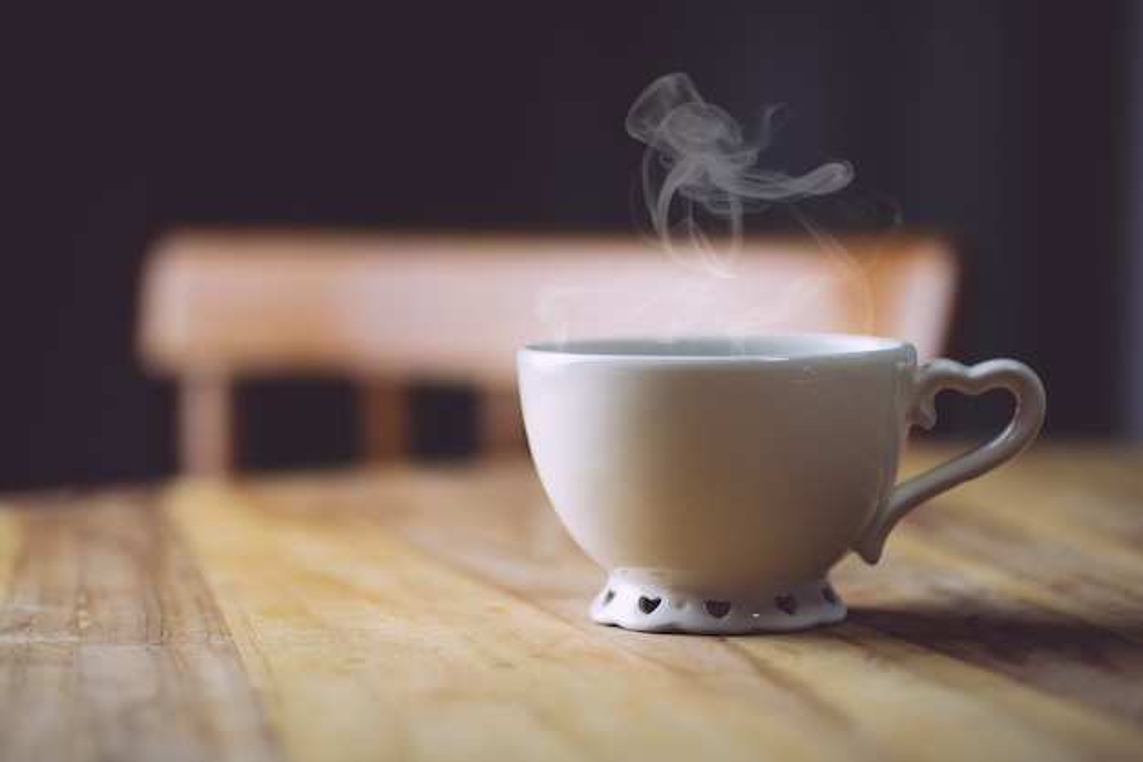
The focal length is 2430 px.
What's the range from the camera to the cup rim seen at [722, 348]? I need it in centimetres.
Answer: 64.5cm.
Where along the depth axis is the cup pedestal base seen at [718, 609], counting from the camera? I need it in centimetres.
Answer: 59.0cm.
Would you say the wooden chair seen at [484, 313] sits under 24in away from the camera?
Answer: No.
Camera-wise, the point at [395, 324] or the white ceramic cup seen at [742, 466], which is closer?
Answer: The white ceramic cup seen at [742, 466].
